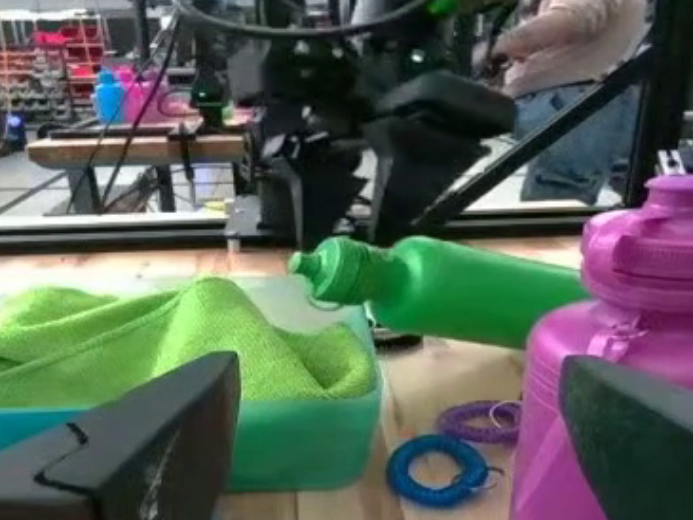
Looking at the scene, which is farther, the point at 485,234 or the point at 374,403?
the point at 485,234

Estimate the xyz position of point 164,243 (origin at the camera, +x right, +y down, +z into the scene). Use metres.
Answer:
(-0.214, -0.018, 0.719)

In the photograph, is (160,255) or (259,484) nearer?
(259,484)

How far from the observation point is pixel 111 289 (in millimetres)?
594

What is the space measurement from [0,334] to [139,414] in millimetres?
356

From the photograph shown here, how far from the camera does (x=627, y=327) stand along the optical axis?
0.708 feet

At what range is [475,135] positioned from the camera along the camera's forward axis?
0.361 m

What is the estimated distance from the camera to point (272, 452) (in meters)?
0.307

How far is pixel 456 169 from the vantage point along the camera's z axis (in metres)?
0.380

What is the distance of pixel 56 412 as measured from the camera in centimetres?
28.7

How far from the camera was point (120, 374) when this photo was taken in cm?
35.9

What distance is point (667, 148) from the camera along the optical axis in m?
0.812

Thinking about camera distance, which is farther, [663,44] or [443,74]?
[663,44]

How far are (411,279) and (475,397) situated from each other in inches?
4.11

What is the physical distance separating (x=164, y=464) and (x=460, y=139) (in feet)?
1.039

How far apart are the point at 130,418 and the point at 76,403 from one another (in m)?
0.302

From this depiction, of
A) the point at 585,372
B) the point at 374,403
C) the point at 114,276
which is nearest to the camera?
the point at 585,372

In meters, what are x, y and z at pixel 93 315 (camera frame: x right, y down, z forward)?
(-0.163, 0.036, 0.392)

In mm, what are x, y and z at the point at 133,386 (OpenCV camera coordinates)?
(-125, 74, 355)

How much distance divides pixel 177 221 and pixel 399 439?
0.487m

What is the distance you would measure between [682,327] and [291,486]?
20.8 cm

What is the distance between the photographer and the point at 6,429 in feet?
0.932

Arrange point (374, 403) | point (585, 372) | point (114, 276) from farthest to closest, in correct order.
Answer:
point (114, 276)
point (374, 403)
point (585, 372)
